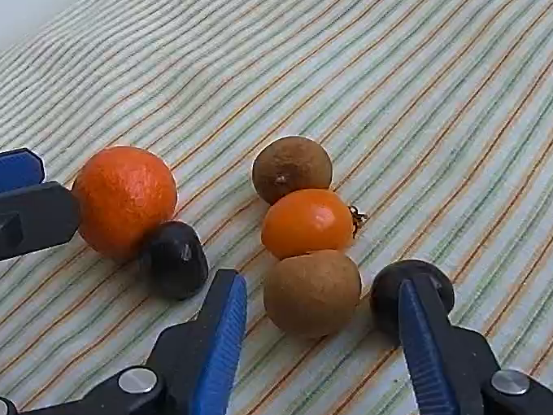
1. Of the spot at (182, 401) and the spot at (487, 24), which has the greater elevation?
spot at (182, 401)
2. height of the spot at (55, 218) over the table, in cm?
4.1
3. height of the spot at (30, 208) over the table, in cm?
4.8
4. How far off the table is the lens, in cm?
14.2
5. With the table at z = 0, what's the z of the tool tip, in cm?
1.9
